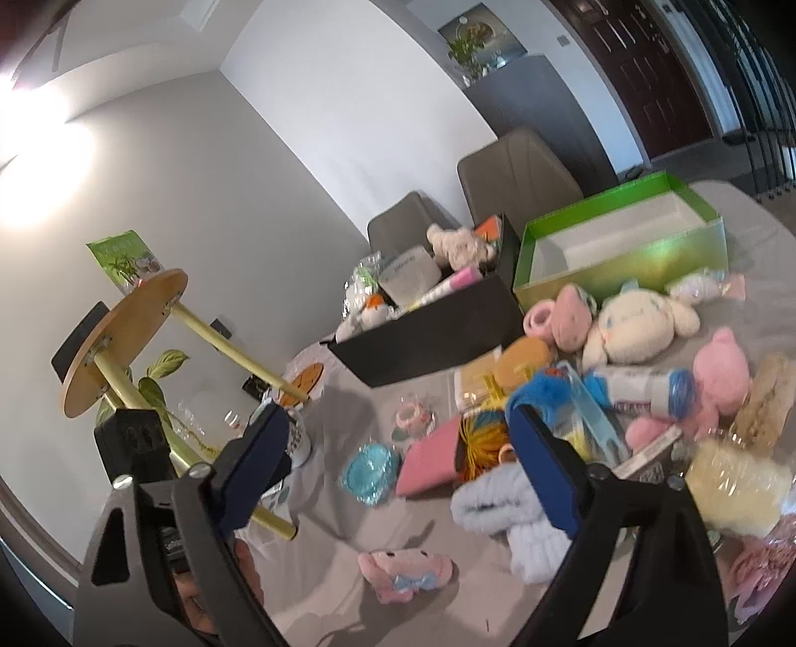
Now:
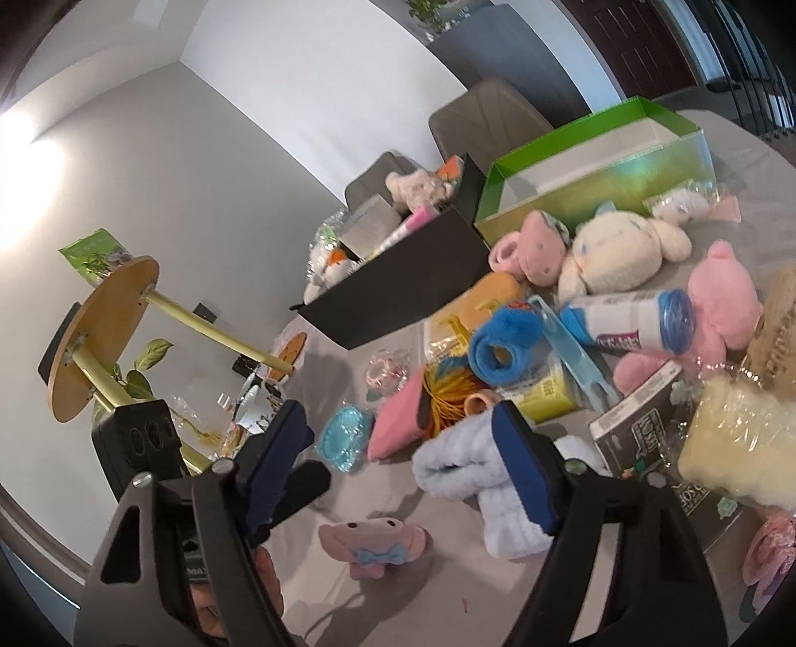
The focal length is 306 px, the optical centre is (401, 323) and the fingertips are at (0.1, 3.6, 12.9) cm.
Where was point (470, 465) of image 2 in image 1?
[507, 505]
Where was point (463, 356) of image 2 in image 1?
[498, 410]
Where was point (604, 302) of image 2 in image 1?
[624, 374]
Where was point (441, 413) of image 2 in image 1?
[476, 459]
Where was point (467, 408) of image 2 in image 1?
[501, 457]
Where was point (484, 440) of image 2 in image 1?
[522, 483]
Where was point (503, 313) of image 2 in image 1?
[541, 380]
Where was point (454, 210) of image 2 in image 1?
[498, 276]
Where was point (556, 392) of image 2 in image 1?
[577, 447]
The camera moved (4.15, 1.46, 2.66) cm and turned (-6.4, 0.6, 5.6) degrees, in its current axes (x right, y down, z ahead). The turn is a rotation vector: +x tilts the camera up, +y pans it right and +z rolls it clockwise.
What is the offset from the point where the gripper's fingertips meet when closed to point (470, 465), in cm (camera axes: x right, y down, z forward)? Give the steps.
Same point in image 1: (507, 505)
Lens distortion: too large to triangulate
Estimated depth ≈ 15.8 cm
Right of the camera ≈ 4.0 cm
Down from the camera ≈ 8.1 cm
Offset = (right, down, depth) − fingertips = (4.0, 8.1, 15.8) − (0.1, 3.6, 12.9) = (3.9, 4.5, 2.9) cm
Would closing now pinch that exact spot? no
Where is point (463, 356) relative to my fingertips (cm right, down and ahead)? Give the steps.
Same point in image 1: (498, 410)
Lens distortion: too large to triangulate
Estimated depth ≈ 23.6 cm
Right of the camera = (x − centre x) × depth / focal length = (463 − 401) × 23.6 / 306 = 4.8 cm
Down from the camera = (y − centre y) × depth / focal length = (356 − 323) × 23.6 / 306 = 2.5 cm
Offset = (right, down, depth) − fingertips = (4.8, 2.5, 23.6) − (0.1, 3.6, 12.9) = (4.7, -1.1, 10.7) cm
Would closing now pinch that exact spot? no
